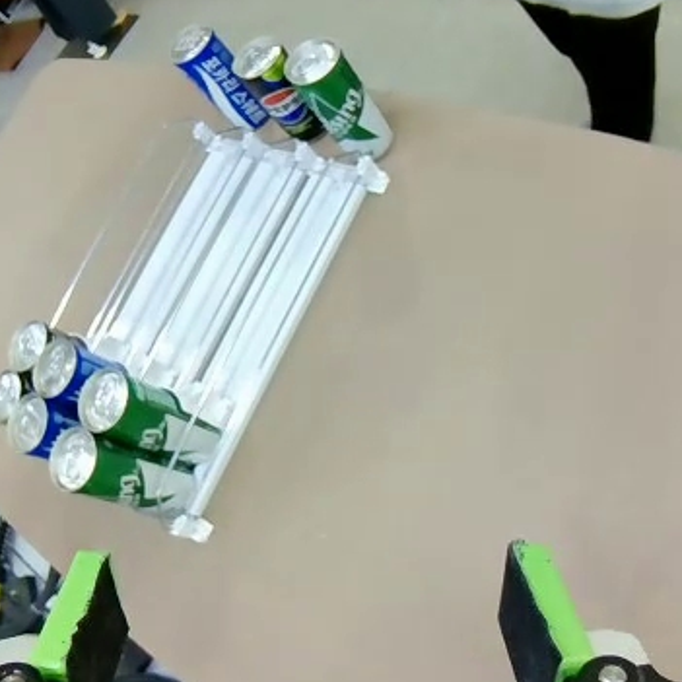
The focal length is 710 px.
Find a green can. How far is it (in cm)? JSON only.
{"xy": [319, 70], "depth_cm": 56.7}
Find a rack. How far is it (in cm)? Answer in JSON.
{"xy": [212, 294], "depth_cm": 69.8}
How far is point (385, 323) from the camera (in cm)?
60.9
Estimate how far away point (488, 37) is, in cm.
177.6
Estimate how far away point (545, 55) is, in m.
1.681
